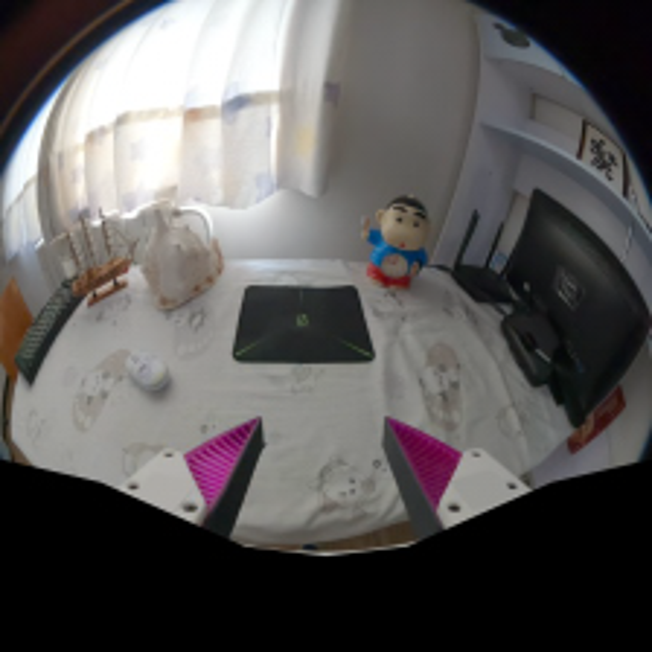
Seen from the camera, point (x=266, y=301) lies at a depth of 20.4 inches.
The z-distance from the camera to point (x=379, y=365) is 17.5 inches.
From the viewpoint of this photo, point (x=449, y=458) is 3.8 inches away.
